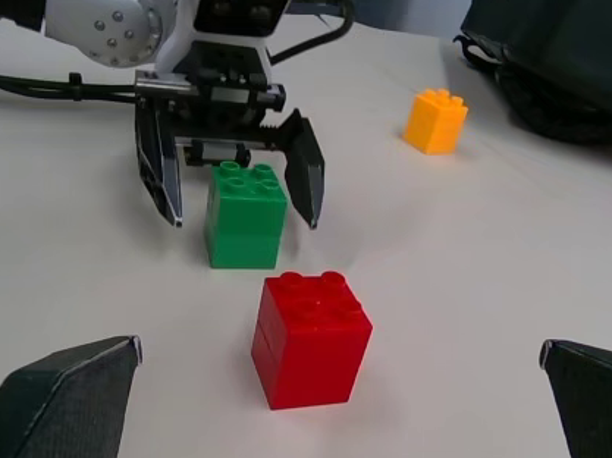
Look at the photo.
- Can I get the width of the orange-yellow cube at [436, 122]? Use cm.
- Close to 4.3 cm.
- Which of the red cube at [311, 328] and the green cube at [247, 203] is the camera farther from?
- It would be the green cube.
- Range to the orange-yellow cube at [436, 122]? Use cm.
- Estimated at 45.3 cm.
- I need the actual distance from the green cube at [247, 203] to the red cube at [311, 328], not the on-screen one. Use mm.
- Just about 89 mm.
